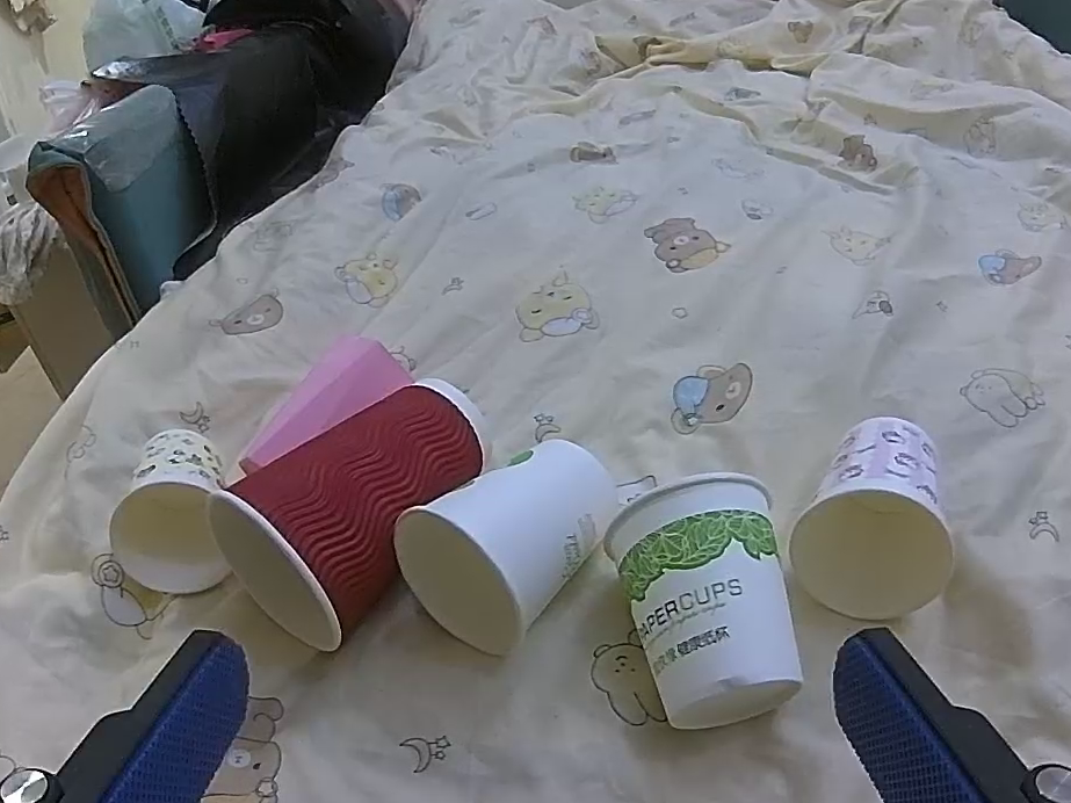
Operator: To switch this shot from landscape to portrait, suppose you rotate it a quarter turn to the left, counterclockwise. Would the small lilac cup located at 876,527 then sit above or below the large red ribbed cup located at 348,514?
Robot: above
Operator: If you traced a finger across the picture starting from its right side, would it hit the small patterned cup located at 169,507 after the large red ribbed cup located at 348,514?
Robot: yes
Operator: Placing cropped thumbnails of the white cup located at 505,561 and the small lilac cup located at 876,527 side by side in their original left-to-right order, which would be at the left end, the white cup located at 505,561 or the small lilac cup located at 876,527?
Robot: the white cup
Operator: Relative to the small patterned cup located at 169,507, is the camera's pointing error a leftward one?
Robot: no
